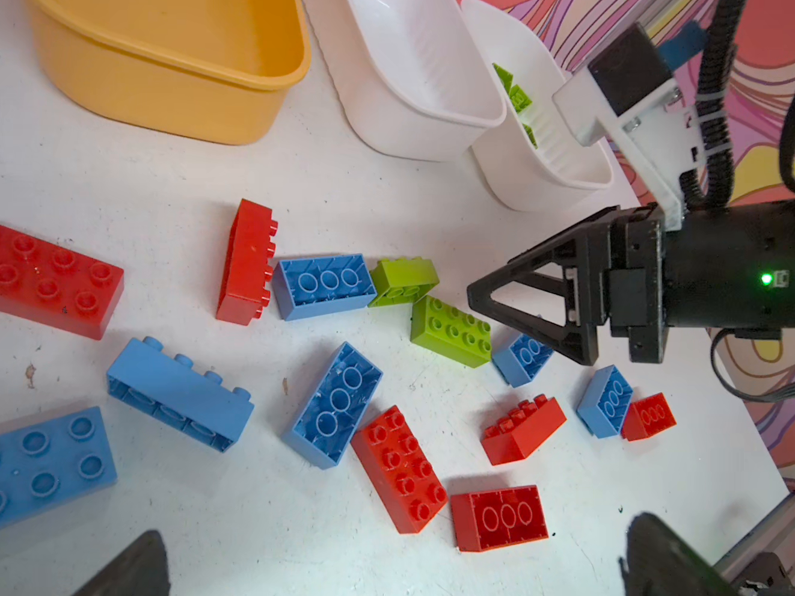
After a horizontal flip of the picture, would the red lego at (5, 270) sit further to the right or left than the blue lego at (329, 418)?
right
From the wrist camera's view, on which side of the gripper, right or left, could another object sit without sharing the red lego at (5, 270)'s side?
right
